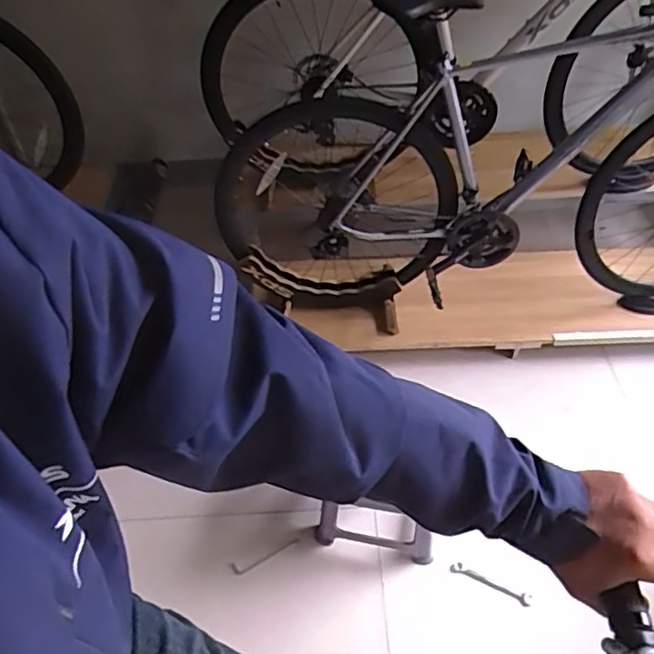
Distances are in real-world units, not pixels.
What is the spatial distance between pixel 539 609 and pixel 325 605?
0.487 metres

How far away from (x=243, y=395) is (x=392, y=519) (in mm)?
1170

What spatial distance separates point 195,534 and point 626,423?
1.204 metres

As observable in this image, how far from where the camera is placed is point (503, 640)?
133.8 centimetres

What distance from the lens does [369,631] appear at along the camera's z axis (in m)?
1.352

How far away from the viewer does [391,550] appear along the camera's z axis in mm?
1464

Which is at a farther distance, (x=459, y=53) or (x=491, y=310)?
(x=491, y=310)

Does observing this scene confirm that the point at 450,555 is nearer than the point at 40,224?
No

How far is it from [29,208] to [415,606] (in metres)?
1.382

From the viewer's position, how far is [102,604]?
313mm

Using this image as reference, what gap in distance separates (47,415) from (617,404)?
5.703ft

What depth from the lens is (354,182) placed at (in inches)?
67.42

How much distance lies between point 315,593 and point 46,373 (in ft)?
4.297

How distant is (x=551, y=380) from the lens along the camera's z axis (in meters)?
1.763

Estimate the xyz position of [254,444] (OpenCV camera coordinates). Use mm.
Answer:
(-44, 71, 364)

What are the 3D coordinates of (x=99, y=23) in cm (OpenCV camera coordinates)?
(-69.0, -92.0, 182.3)

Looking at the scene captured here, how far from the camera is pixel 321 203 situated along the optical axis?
1719 mm

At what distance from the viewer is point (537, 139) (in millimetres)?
2172

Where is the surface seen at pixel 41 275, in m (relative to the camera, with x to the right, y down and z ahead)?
(-0.117, -0.021, 0.248)

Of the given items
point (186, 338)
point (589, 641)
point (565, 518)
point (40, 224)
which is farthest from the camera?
point (589, 641)

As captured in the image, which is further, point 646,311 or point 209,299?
point 646,311

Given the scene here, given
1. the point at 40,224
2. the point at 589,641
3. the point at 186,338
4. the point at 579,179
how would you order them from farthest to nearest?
the point at 579,179 > the point at 589,641 > the point at 186,338 > the point at 40,224

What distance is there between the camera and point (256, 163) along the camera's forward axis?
186.2 cm
